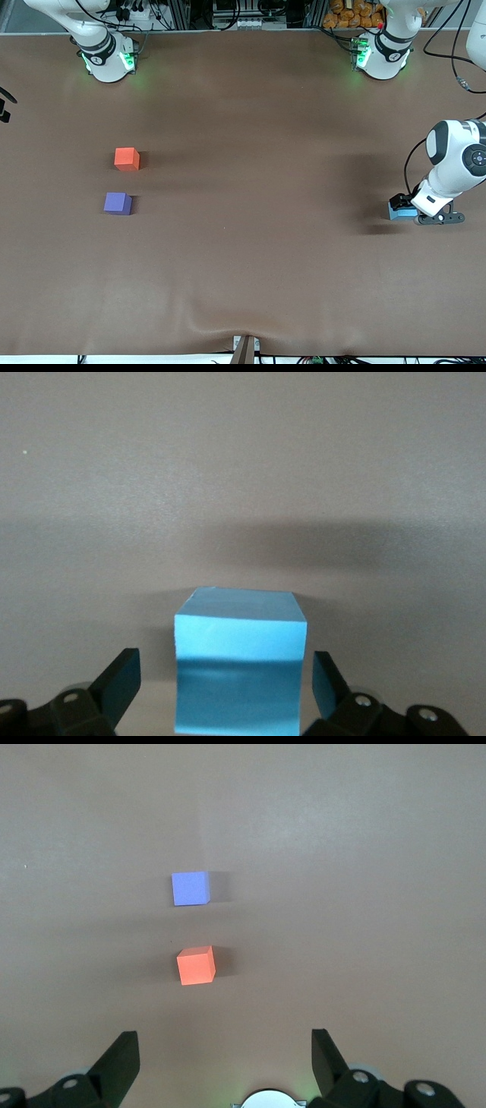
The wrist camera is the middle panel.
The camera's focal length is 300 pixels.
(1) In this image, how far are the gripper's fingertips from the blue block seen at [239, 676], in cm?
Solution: 4 centimeters from the fingertips.
